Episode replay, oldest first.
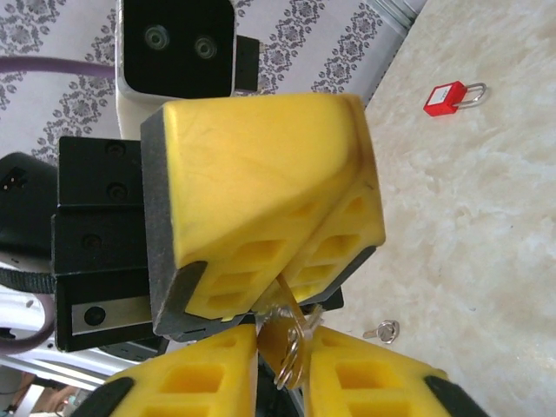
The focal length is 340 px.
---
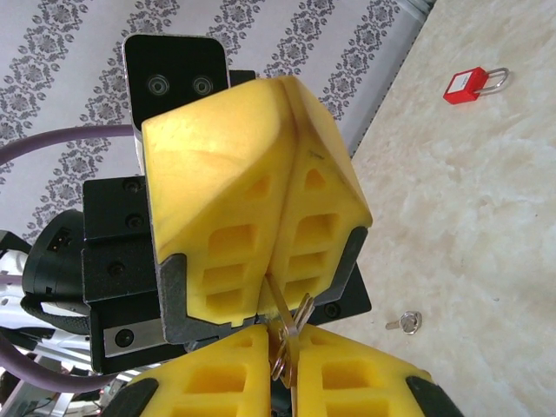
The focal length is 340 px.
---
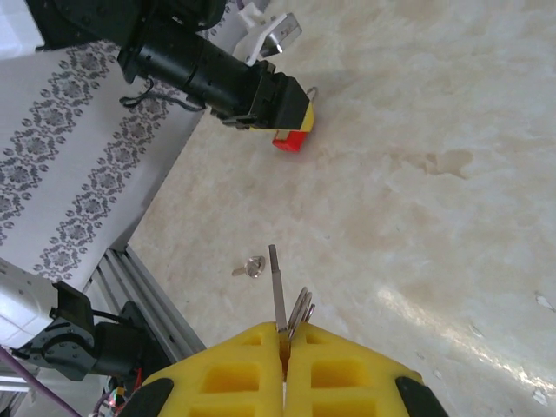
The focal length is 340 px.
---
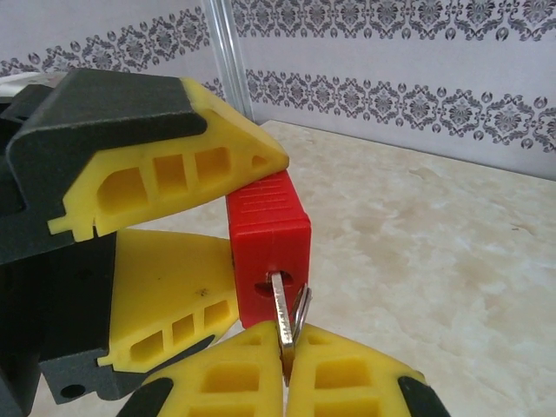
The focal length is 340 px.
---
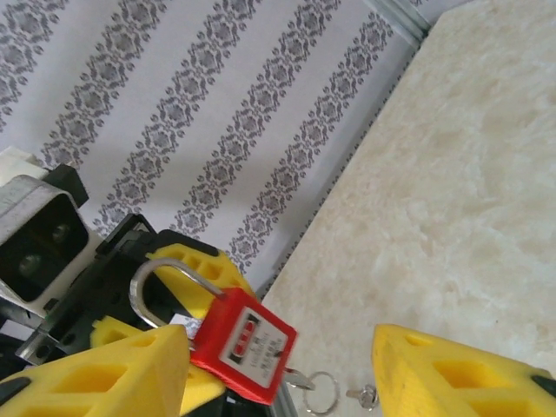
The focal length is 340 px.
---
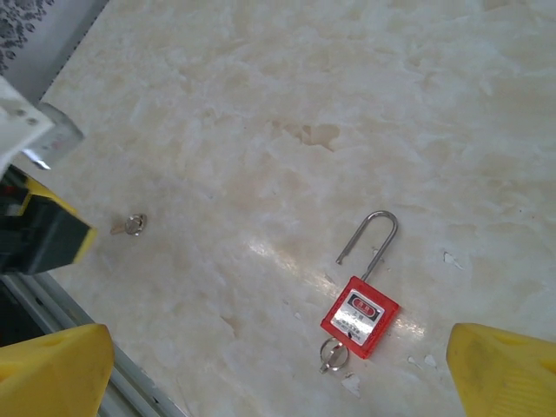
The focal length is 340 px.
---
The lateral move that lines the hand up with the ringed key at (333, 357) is 4.1 centimetres right.
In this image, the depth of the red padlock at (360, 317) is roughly 24.0 centimetres.
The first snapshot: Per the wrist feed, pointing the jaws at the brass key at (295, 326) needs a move up.
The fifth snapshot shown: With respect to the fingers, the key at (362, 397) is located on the right.
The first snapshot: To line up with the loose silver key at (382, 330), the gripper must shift right.
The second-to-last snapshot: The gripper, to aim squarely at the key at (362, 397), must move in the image down.
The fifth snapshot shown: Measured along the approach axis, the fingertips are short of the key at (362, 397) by 18.9 centimetres.
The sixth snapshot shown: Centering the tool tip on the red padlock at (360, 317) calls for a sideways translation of 5.8 centimetres right.
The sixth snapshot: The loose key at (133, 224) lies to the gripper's left.
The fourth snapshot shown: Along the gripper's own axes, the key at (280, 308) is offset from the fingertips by 0.0 centimetres left, 1.4 centimetres up and 0.2 centimetres back.
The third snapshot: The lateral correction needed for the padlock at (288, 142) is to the right.
